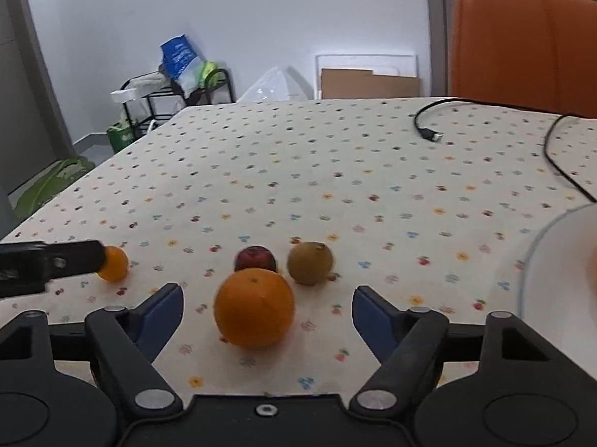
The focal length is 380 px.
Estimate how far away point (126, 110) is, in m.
2.05
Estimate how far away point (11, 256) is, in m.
0.14
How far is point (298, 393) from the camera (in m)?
0.16
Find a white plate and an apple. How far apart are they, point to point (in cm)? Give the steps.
White plate: pixel (560, 241), depth ≈ 16.2 cm
Apple: pixel (255, 258), depth ≈ 22.5 cm
Difference in the image plane ≈ 17.0 cm
Depth difference = 22.5 − 16.2 = 6.3 cm
Distance = √(difference in the image plane² + depth difference²) = √(17.0² + 6.3²) = 18.1 cm
